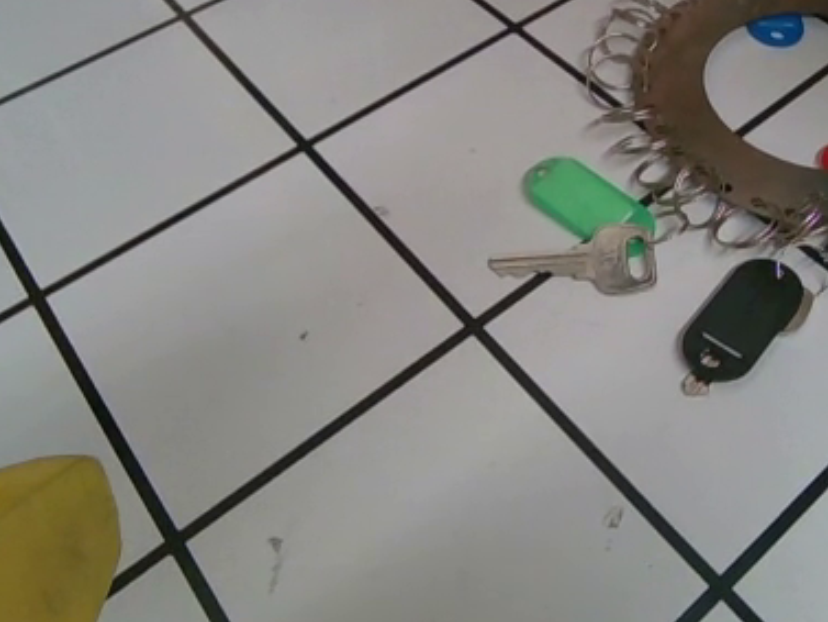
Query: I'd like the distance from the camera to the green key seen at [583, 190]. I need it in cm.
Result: 29.5
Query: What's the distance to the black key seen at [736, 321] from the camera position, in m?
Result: 0.260
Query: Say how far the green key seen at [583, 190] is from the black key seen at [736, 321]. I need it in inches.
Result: 2.7
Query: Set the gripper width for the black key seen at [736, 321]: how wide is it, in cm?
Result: 2.3
